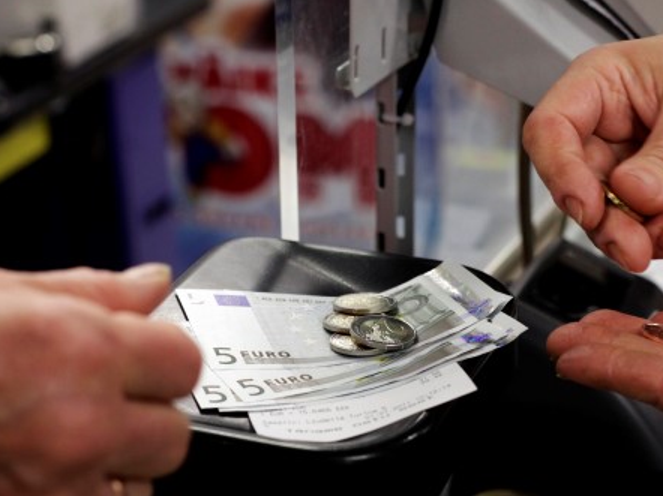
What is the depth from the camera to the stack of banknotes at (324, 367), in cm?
108.7
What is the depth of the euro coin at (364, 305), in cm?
112.3
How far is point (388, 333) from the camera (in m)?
1.10
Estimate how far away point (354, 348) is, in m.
1.09
